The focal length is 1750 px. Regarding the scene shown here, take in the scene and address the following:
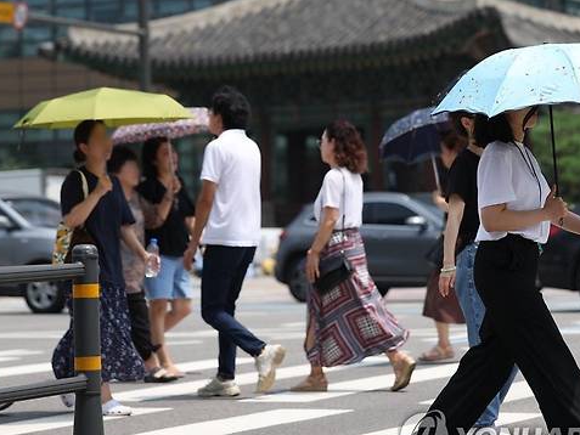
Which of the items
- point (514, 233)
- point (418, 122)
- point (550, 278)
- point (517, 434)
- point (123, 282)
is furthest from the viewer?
point (550, 278)

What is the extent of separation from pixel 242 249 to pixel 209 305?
400 millimetres

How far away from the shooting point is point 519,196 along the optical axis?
23.6ft

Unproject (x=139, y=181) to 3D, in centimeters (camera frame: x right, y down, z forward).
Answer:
(-108, -26, 1258)

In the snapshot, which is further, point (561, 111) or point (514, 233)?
point (561, 111)

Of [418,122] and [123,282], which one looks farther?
[418,122]

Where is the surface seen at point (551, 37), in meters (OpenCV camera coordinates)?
(5.85, -4.04, 39.13)

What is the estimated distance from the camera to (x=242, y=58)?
38.8 meters

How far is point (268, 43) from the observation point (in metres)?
39.2

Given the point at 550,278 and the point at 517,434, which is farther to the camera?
the point at 550,278

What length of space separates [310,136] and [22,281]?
1342 inches

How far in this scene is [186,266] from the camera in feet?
37.9

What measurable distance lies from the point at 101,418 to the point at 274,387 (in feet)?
15.6

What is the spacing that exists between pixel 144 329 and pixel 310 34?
27.4 metres

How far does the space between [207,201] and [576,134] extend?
28.5m

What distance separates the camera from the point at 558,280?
63.5 feet

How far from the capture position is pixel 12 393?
22.4 ft

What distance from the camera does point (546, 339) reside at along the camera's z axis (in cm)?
715

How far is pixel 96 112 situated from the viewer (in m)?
10.4

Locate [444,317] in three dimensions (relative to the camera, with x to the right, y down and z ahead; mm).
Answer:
(1125, 731, 12776)

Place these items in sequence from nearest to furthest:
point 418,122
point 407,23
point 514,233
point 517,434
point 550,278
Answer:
1. point 514,233
2. point 517,434
3. point 418,122
4. point 550,278
5. point 407,23

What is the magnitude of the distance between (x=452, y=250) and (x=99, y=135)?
2515mm

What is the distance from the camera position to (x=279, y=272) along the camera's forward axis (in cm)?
2420
